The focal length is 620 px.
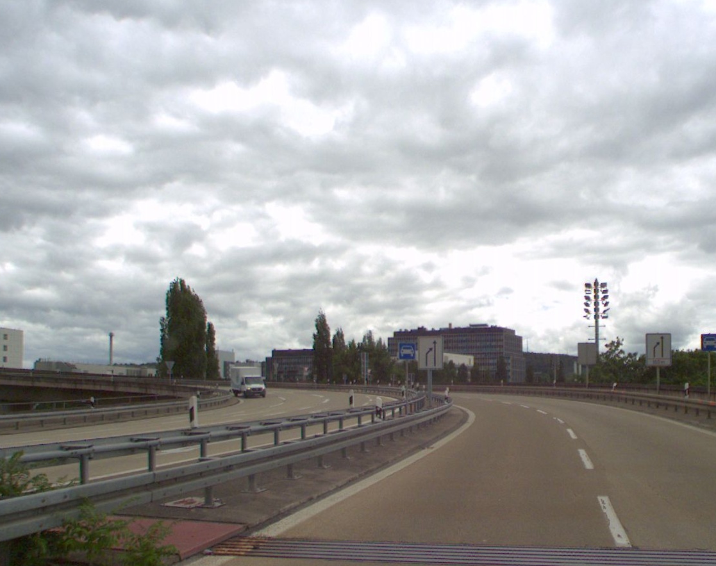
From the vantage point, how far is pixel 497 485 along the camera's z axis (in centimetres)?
935

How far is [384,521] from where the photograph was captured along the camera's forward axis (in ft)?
23.1

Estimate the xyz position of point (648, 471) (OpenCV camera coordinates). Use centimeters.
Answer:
(519, 327, 1018)

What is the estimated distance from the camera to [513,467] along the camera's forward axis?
11290mm

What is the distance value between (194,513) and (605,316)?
72.2 m

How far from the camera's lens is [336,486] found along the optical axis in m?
9.60

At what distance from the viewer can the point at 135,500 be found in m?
5.54

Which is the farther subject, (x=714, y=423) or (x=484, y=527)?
(x=714, y=423)

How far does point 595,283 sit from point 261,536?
72.7 meters

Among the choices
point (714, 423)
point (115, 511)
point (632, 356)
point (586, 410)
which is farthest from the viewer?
point (632, 356)

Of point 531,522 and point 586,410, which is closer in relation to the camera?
point 531,522

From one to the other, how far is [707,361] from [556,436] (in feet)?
165

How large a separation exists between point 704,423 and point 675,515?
14.1 m

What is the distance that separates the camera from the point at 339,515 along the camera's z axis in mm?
7500

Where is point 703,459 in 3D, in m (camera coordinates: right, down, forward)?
(6.99, 3.45, 11.38)

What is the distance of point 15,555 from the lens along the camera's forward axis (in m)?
5.13

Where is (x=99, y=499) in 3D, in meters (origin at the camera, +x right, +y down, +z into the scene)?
(-2.30, 1.94, 5.75)

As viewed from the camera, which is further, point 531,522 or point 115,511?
point 531,522

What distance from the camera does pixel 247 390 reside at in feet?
203

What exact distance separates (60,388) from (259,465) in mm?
84455

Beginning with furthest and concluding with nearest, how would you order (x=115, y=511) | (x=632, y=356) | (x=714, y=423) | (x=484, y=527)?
1. (x=632, y=356)
2. (x=714, y=423)
3. (x=484, y=527)
4. (x=115, y=511)

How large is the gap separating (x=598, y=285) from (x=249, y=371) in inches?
1641

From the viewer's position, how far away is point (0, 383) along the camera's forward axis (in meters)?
85.5
